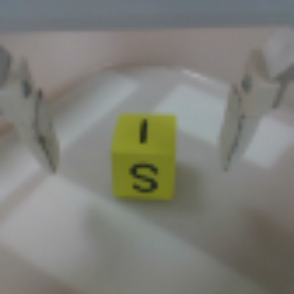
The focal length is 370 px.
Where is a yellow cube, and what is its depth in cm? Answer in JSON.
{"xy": [145, 159], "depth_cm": 17.5}
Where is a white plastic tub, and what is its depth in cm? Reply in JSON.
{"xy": [71, 236], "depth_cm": 18.4}
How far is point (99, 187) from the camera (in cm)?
20.7
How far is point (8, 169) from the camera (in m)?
0.217
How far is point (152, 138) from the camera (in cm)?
18.0
